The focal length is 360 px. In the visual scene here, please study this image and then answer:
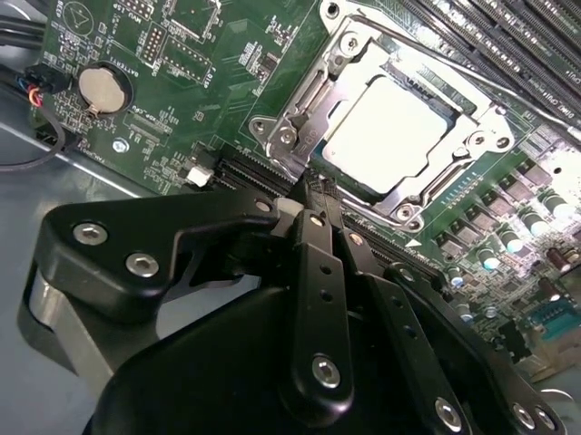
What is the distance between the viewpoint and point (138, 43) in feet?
0.488

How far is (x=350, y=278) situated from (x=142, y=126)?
0.124m

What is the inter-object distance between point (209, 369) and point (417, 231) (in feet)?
0.496

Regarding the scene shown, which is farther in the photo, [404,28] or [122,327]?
[404,28]

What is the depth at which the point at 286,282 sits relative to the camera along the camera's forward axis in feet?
0.305

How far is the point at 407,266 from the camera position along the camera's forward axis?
0.405 feet

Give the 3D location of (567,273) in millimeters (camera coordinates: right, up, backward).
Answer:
(154, -32, -196)

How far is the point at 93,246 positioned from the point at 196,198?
0.034 m

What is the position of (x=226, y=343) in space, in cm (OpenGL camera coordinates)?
(-1.2, -2.4, -6.8)

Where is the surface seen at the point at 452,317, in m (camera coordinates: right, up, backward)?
(0.047, -0.029, -0.103)

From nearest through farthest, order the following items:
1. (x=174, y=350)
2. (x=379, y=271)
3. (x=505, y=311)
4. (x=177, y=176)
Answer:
1. (x=174, y=350)
2. (x=379, y=271)
3. (x=177, y=176)
4. (x=505, y=311)

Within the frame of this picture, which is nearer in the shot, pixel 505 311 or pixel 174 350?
pixel 174 350

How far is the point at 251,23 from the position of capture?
0.462 ft

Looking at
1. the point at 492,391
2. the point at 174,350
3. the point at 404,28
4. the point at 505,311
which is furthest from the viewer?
the point at 505,311

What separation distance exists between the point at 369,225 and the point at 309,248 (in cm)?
9.9

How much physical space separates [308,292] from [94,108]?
0.137 m

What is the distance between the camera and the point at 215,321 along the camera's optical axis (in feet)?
0.234

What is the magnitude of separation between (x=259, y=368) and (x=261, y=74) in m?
0.123

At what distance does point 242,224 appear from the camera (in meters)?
0.101

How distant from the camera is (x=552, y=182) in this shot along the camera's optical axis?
16.8cm

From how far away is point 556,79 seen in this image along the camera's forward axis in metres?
0.141

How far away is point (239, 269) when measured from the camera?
0.354 ft

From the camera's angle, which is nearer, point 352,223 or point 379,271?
point 379,271
